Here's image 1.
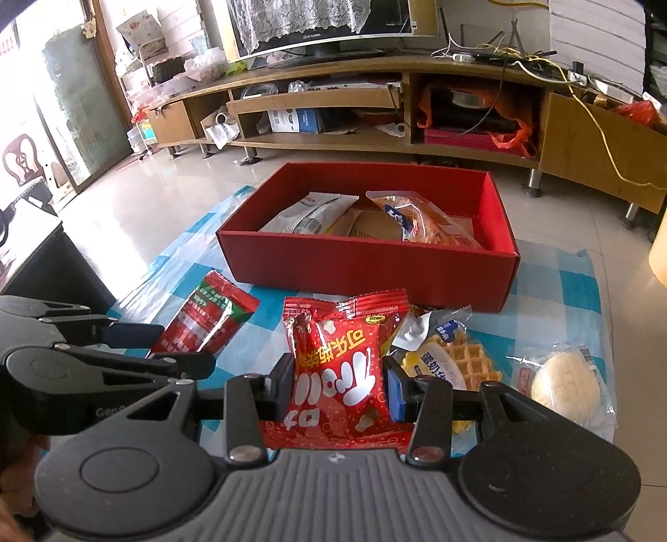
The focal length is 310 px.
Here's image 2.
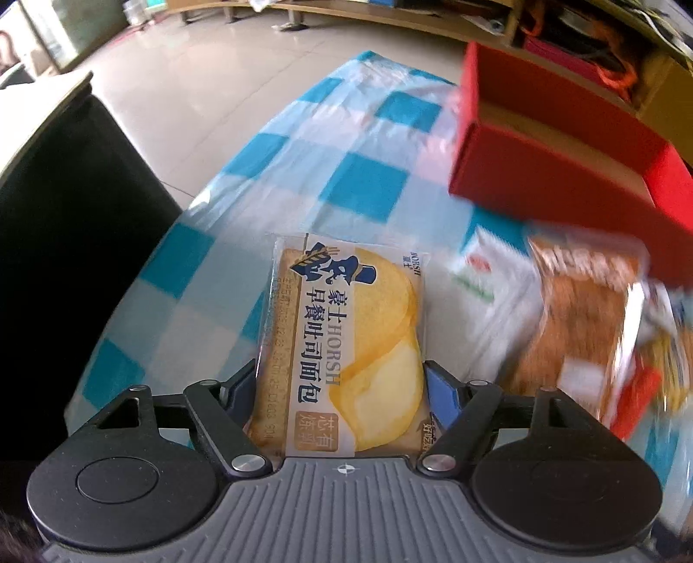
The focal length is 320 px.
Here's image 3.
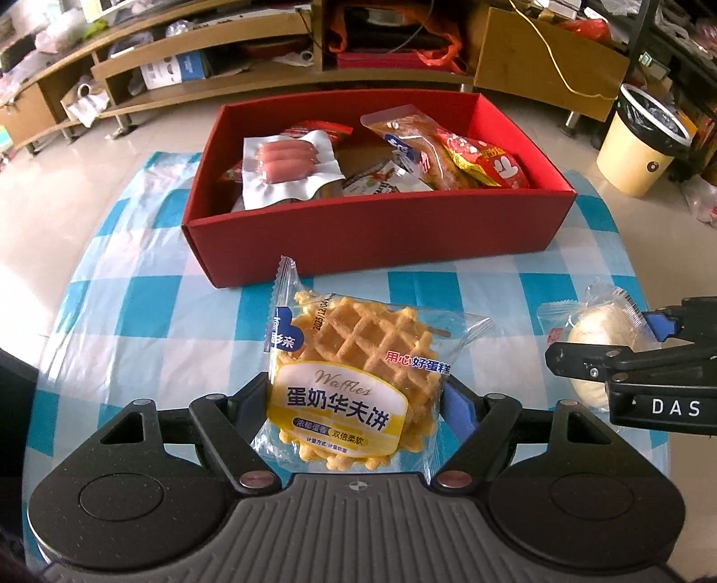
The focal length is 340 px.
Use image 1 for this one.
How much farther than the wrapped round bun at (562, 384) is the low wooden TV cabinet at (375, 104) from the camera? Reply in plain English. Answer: It's 59.2 cm deeper.
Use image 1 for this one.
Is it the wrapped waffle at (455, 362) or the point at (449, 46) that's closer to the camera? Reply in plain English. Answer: The closer one is the wrapped waffle at (455, 362).
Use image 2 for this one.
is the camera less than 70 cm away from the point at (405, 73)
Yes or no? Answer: yes
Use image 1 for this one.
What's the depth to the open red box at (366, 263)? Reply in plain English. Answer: The camera is 26.8 cm from the open red box at (366, 263).
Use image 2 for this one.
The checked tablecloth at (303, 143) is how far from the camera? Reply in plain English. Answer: It's 25.6 cm away.
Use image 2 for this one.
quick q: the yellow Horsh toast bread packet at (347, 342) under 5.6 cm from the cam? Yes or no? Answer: no
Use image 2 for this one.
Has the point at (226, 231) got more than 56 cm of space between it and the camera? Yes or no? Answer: no
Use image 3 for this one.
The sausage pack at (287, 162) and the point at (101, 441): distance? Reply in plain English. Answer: Looks like 19.9 cm.
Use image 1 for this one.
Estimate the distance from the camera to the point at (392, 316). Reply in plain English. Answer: It's 14.1 cm away.
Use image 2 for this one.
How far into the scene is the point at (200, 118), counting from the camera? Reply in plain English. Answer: The depth is 69.8 cm.
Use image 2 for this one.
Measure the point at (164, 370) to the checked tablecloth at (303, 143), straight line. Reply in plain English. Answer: That's roughly 21.2 cm.
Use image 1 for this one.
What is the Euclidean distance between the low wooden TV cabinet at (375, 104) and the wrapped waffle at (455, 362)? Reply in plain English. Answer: That's roughly 79.6 cm.
